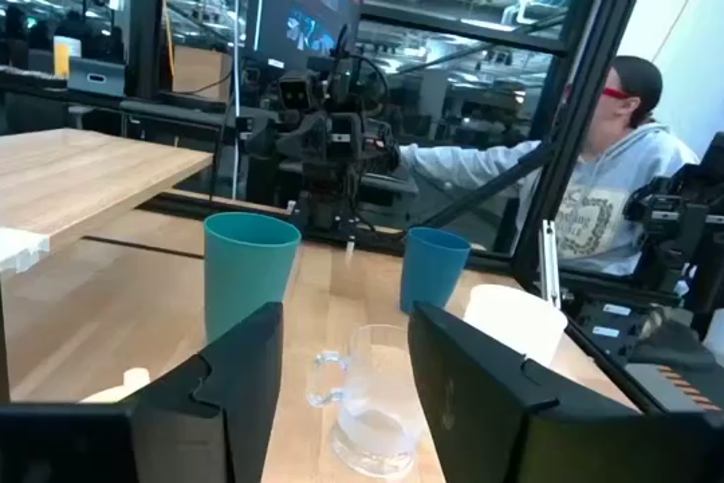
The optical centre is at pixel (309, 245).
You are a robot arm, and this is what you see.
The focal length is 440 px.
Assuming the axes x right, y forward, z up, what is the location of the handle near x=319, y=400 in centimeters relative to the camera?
0.8, 34.7, -12.3

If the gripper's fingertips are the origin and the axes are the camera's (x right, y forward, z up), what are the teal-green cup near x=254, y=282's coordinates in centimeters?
-5.6, 25.2, -1.1

